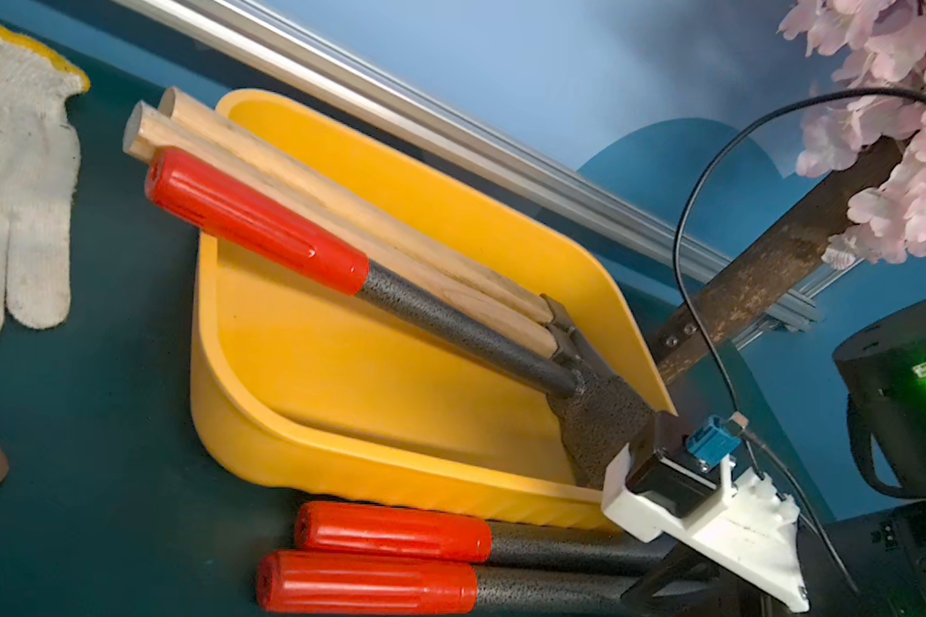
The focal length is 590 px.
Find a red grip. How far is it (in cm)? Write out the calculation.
Position in the image: (206, 198)
Endpoints: (150, 168), (364, 282)
Apparent size = sqrt((364 - 150)^2 + (282 - 168)^2) = 242 px
Real size: about 11.1 cm
Distance = focal length * real size / apparent size = 590 * 11.1 / 242 = 27.1 cm
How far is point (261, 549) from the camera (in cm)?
28.2
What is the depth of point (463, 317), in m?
0.371
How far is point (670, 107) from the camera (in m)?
0.558
